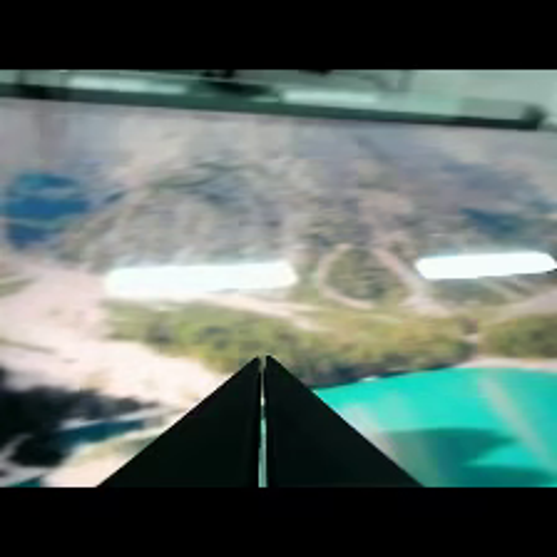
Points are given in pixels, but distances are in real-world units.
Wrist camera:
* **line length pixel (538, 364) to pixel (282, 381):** 23.4 inches
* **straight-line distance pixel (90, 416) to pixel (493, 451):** 14.3 inches
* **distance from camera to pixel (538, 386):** 24.8 inches
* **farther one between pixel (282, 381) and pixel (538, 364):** pixel (538, 364)
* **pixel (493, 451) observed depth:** 21.7 inches
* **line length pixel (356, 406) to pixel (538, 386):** 8.5 inches
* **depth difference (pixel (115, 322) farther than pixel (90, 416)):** 3.2 inches
